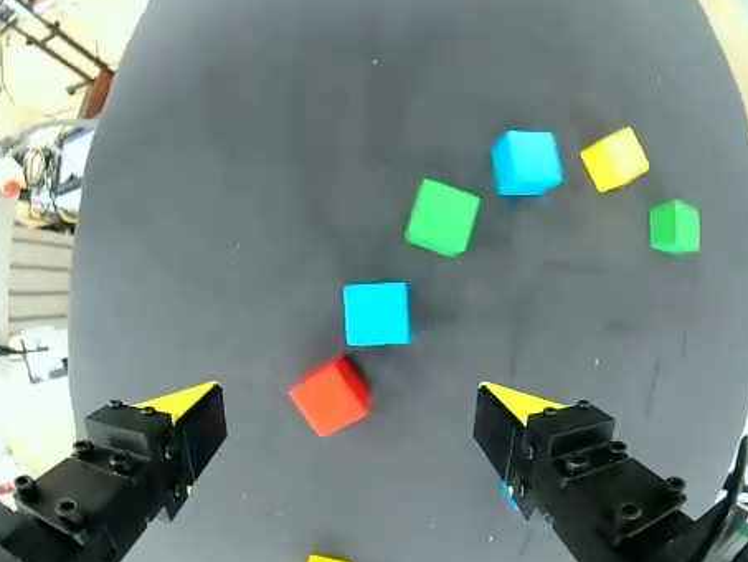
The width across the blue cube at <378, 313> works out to 3.1 cm.
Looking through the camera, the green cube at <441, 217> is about 16.5 cm away.
